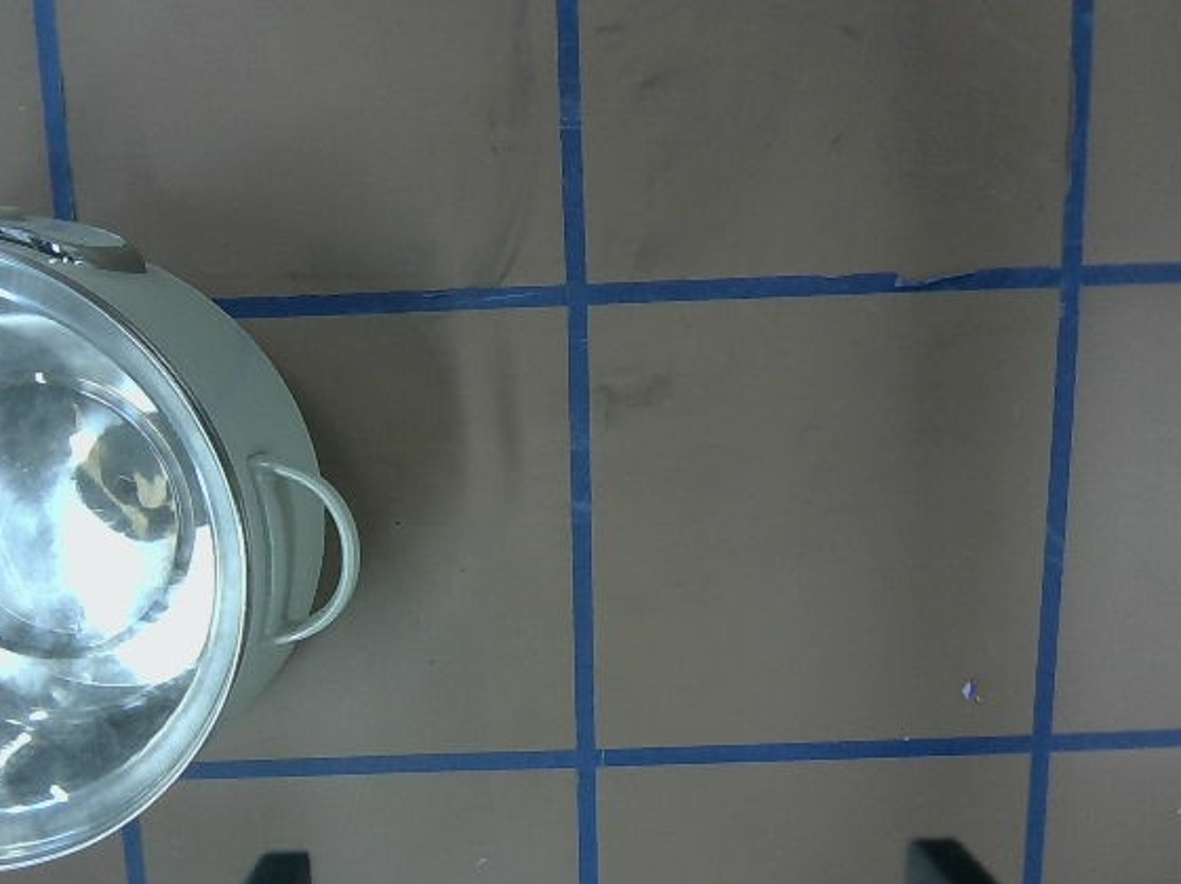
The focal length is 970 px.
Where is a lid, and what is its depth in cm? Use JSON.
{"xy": [38, 550], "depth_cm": 40.2}
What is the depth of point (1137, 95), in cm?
45.2
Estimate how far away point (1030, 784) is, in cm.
51.5
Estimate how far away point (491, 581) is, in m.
0.497
